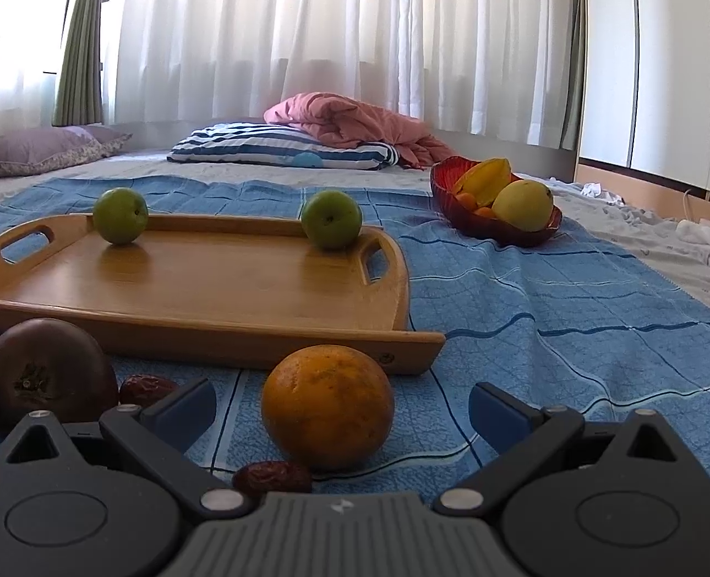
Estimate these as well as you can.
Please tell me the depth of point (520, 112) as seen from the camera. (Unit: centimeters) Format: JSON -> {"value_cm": 164.7}
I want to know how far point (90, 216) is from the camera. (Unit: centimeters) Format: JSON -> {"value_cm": 40.8}
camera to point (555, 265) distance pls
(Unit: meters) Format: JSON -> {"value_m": 0.447}
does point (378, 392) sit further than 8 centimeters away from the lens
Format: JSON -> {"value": true}
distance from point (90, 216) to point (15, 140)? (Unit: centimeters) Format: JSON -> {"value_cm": 110.2}
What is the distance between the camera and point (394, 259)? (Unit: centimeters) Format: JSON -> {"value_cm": 29.6}
